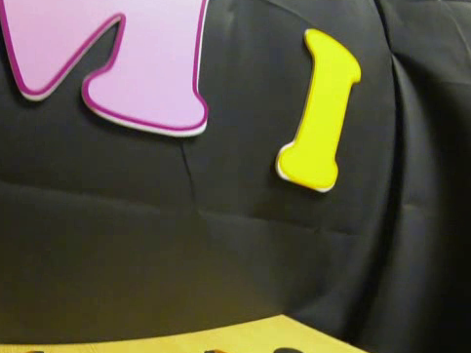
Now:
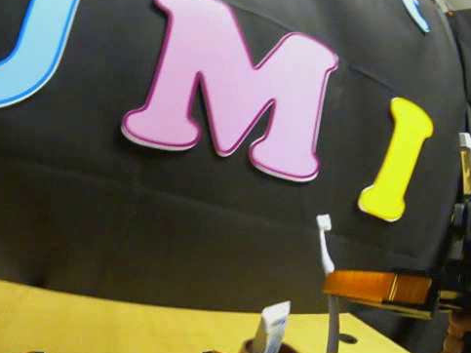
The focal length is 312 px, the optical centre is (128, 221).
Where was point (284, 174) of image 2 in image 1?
[149, 124]
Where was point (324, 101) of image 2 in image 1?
[206, 22]
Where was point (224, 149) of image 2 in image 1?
[35, 89]
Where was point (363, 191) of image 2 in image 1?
[281, 151]
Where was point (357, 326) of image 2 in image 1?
[297, 333]
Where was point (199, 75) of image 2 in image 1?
out of view
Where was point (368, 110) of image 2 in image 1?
[275, 45]
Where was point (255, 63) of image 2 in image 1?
out of view
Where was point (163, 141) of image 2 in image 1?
out of view
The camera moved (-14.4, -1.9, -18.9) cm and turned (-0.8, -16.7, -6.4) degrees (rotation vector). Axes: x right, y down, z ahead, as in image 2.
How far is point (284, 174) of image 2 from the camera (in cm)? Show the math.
Match in image 1: (149, 124)
Lens distortion: too large to triangulate
Estimated depth ≈ 47.3 cm
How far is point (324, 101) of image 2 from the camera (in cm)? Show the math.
Match in image 1: (206, 22)
Lens distortion: too large to triangulate
Estimated depth ≈ 44.1 cm
